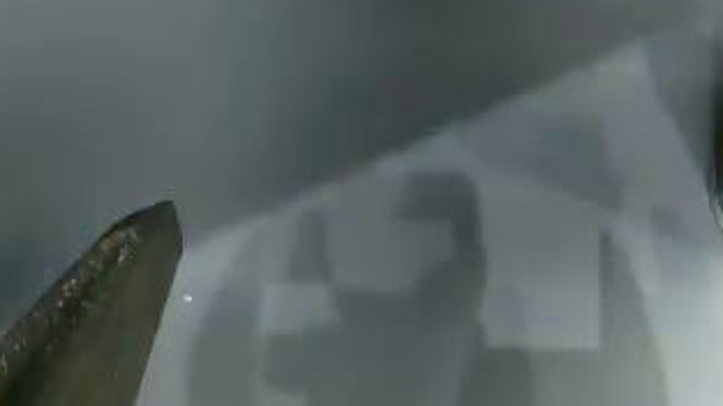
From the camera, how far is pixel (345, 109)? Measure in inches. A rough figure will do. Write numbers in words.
Ten inches

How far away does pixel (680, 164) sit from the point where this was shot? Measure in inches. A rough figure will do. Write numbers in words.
Nine inches

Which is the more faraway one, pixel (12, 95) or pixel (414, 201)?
Pixel (12, 95)

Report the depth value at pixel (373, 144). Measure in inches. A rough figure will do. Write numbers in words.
Ten inches

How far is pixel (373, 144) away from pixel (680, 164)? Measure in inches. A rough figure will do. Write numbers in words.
Four inches

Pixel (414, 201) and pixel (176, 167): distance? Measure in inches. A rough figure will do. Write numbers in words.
Three inches

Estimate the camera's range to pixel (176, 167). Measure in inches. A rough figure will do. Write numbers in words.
Ten inches

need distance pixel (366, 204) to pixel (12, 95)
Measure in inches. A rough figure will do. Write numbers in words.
Five inches

